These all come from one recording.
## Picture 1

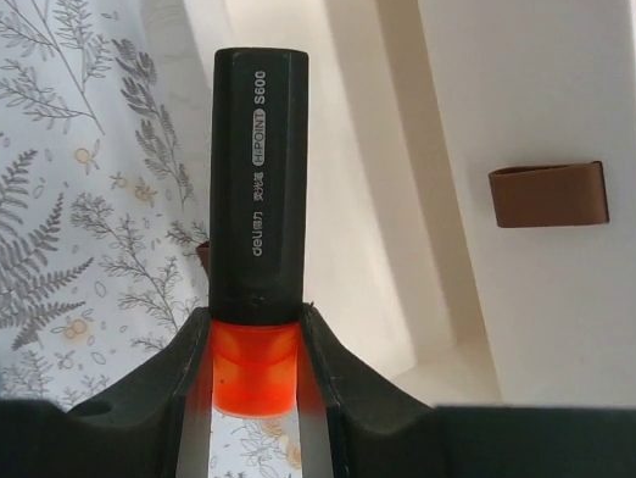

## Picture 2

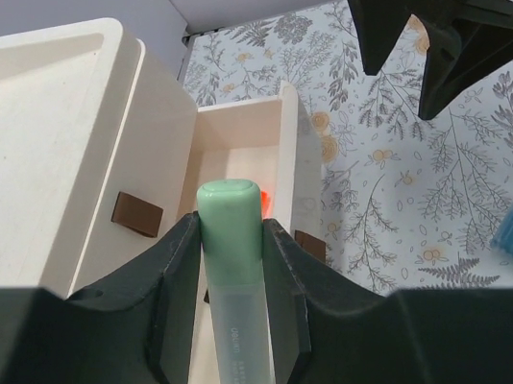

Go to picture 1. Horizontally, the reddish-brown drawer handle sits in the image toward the right.
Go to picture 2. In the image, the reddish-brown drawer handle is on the left.
